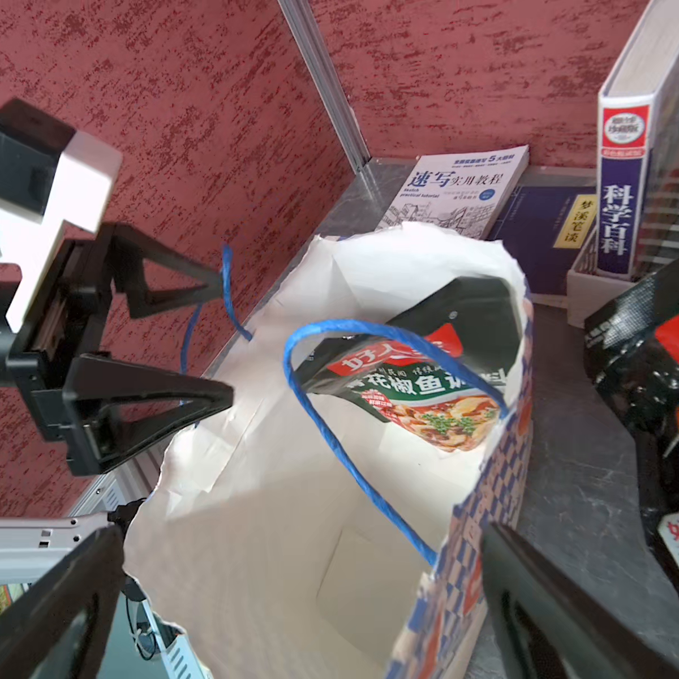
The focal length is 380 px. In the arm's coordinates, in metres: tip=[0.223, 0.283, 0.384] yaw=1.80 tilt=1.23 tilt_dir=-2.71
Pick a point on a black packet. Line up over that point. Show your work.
Black packet: pixel (364, 369)
Going straight down, the gripper lands at: (429, 611)
Gap right in the image ≈ -0.036 m
Gap up in the image ≈ 0.178 m
Image right, in the arm's axes = (cos(yaw), sin(yaw)) = (cos(1.80), sin(1.80)) = (-0.227, 0.974)
Image up, in the arm's axes = (-sin(yaw), cos(yaw)) = (-0.974, -0.227)
Move = gap right × image right + gap up × image up = -0.036 × (-0.227, 0.974) + 0.178 × (-0.974, -0.227) = (-0.165, -0.075) m
Target = tip + move = (0.223, 0.283) + (-0.165, -0.075) = (0.058, 0.208) m
Distance to move = √((-0.165)² + (-0.075)²) = 0.181 m
Lined up before moving (within 0.02 m)? 0.181 ≥ 0.02, so no
